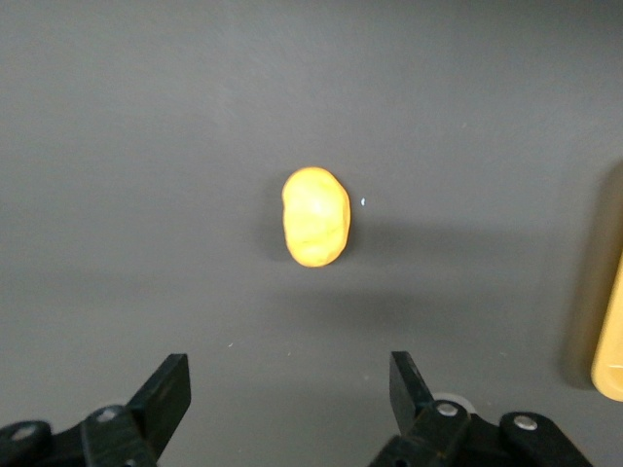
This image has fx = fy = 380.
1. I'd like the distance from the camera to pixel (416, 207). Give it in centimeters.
38.7 centimeters, roughly.
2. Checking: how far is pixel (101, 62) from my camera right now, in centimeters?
That's 36.0 centimeters.
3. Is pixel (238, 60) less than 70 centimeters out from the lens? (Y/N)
Y.
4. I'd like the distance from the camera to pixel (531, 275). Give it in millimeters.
It's about 400 millimeters away.
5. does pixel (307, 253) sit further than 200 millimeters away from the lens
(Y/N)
Y.
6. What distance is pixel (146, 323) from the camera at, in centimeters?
The camera is 42.6 centimeters from pixel (146, 323).
